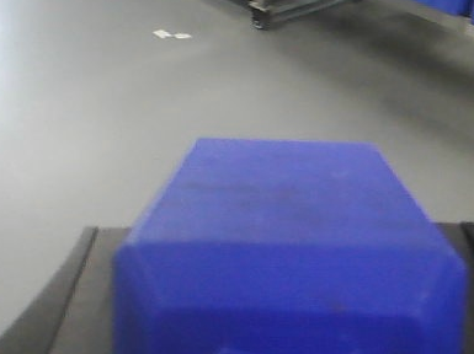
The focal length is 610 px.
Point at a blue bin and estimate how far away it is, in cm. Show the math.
Pixel: (283, 267)
Endpoints: (115, 277), (464, 277)
Size in the image = 464 - 115 = 349 px
Actual size ≈ 4.6 cm
Distance = focal length · actual size / size in the image = 610 · 4.6 / 349 = 8.0 cm
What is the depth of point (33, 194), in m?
1.569
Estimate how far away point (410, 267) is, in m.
0.080
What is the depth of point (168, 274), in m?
0.078
